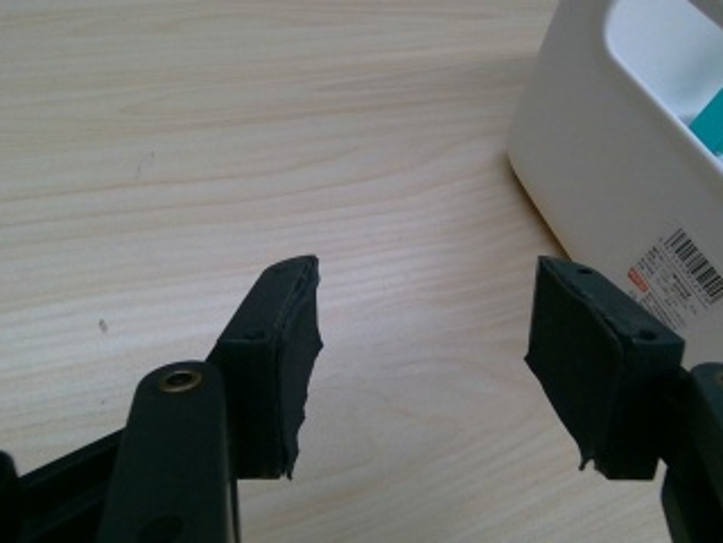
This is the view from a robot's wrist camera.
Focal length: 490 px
1. Can you tell how far pixel (193, 349) is from the camera?
about 180 mm
2. Can you tell how far pixel (529, 30) is from the camera?
about 328 mm
3. Can you tell how far pixel (93, 342) is from the camera?
about 178 mm
4. Can you tell how far pixel (116, 98) is from the camera?
about 246 mm
5. Can you tell how far pixel (554, 354) is from the camera?
about 93 mm
